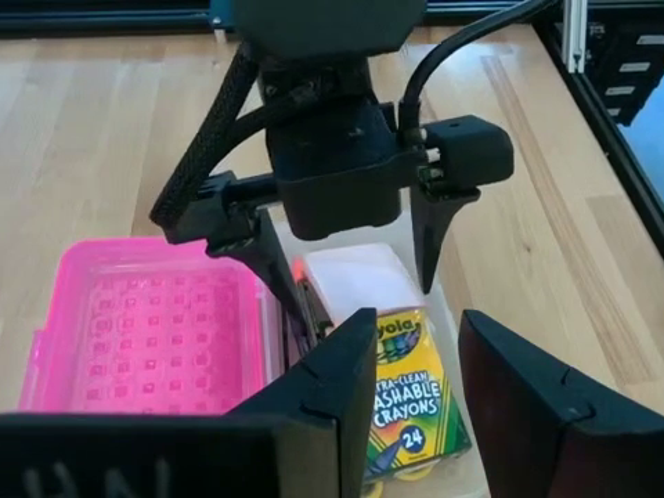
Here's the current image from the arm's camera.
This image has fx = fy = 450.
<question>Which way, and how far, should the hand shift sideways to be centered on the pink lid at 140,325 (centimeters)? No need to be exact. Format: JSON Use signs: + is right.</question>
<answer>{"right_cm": -19}</answer>
